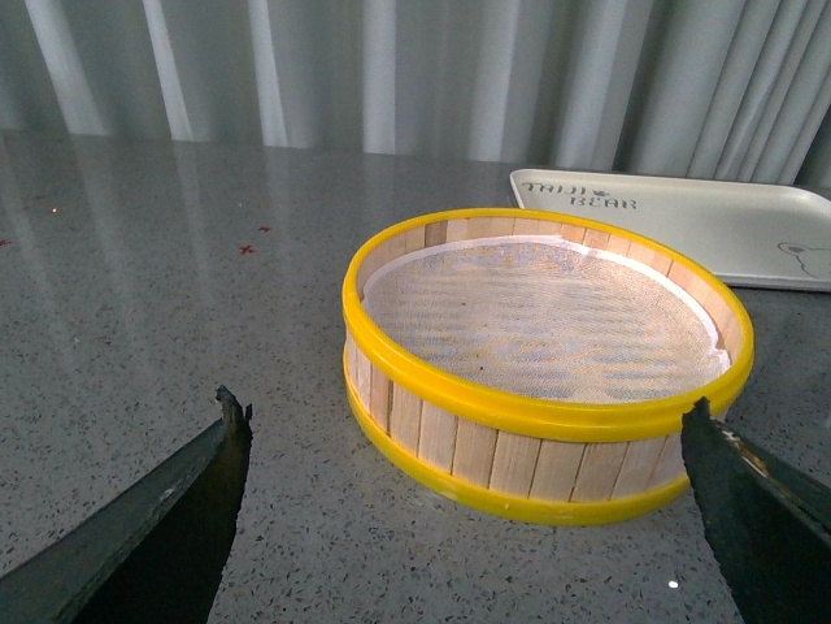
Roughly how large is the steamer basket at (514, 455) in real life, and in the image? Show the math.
Physical span: about 17.7 cm
Opposite edges: (344, 317), (725, 413)
Span in pixels = sqrt((725 - 344)^2 + (413 - 317)^2) = 393 px
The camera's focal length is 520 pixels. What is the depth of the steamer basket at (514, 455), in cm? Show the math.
Depth = focal length * physical span / span in pixels = 520 * 17.7 / 393 = 23.4 cm
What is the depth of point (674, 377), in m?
0.281
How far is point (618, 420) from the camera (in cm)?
20.1
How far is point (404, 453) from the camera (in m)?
0.248
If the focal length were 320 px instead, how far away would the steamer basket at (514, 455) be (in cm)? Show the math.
Depth = focal length * physical span / span in pixels = 320 * 17.7 / 393 = 14.4 cm
